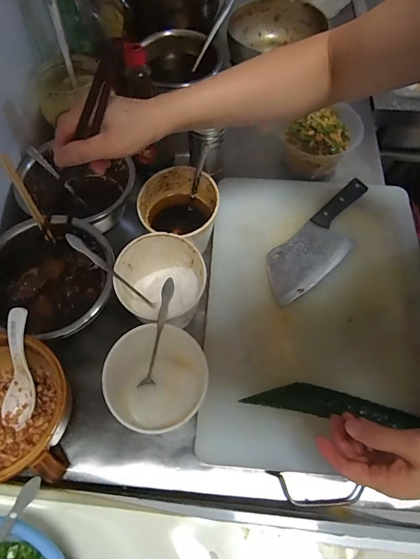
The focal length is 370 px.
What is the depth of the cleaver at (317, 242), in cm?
56.6
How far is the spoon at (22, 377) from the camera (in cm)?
42.1
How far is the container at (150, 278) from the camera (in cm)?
50.2
